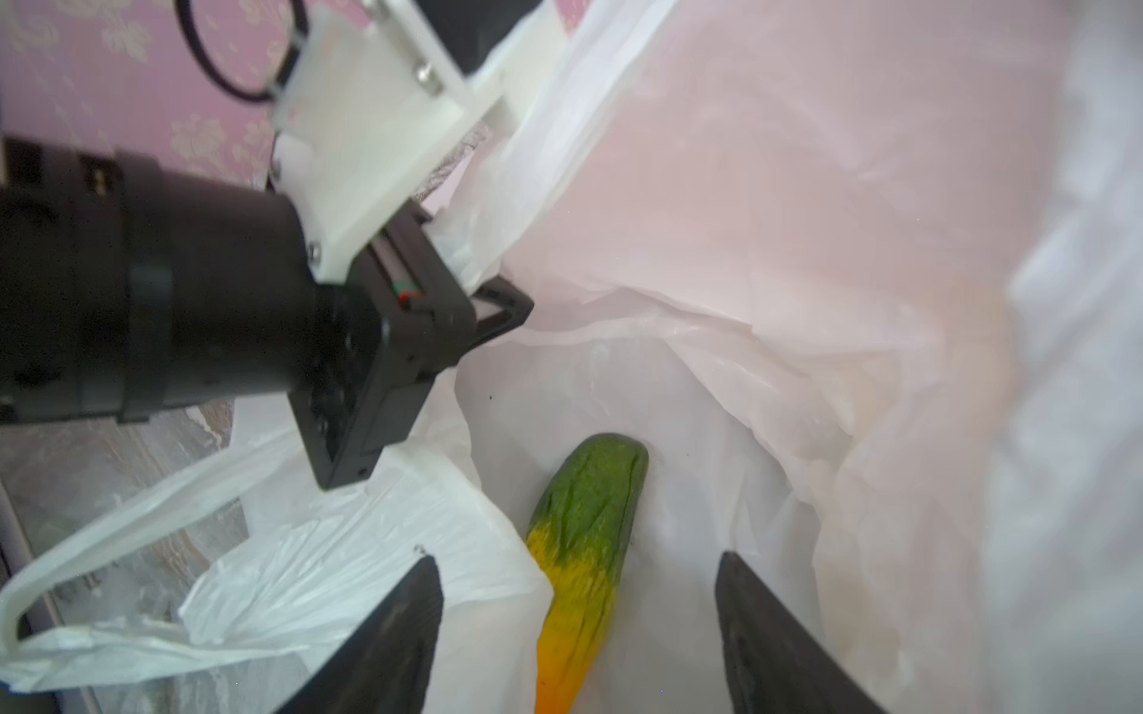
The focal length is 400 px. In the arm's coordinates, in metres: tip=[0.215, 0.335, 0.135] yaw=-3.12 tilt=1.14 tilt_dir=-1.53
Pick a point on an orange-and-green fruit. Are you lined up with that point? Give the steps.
Orange-and-green fruit: pixel (588, 537)
Where the gripper would land if lowered vertically: (582, 629)
Gap right in the picture ~ 0.004 m
Gap up in the picture ~ 0.036 m
Picture right, in the arm's axes = (cos(yaw), sin(yaw)) = (cos(-3.12), sin(-3.12)) = (-1.000, -0.022)
Picture up, in the arm's axes = (-sin(yaw), cos(yaw)) = (0.022, -1.000)
Move = gap right * picture right + gap up * picture up = 0.004 * (-1.000, -0.022) + 0.036 * (0.022, -1.000) = (-0.003, -0.036) m
Goal = tip + move = (0.215, 0.335) + (-0.003, -0.036) = (0.212, 0.299) m
Length of the move = sqrt((-0.003)**2 + (-0.036)**2) = 0.036 m
Lined up (within 0.02 m)? 0.036 >= 0.02, so no
